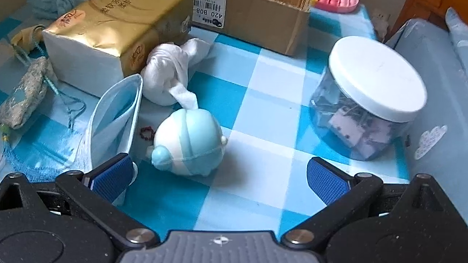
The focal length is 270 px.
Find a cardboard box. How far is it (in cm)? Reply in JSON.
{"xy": [257, 0], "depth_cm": 27.9}
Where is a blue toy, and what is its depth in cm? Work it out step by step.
Location: (188, 141)
Edge pixels: (155, 132), (223, 151)
Apparent size = sqrt((223 - 155)^2 + (151 - 132)^2) = 71 px
Actual size: about 4.7 cm
Distance from the camera = focal length * actual size / apparent size = 270 * 4.7 / 71 = 17.9 cm
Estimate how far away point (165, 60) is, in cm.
22.1
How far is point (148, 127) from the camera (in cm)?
21.9
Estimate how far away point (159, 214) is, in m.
0.171
